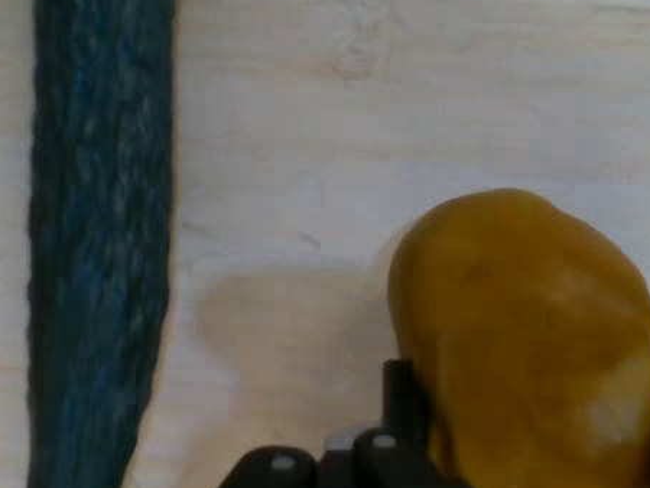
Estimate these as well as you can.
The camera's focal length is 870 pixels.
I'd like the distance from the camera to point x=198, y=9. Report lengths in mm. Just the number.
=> 254
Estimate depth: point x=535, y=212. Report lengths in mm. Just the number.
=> 176
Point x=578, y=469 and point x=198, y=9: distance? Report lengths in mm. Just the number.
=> 168
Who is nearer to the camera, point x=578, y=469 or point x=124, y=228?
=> point x=578, y=469
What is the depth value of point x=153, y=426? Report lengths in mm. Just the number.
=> 254
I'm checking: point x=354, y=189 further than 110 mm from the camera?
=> yes
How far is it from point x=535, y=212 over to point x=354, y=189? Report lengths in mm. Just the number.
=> 81
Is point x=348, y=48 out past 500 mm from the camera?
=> no
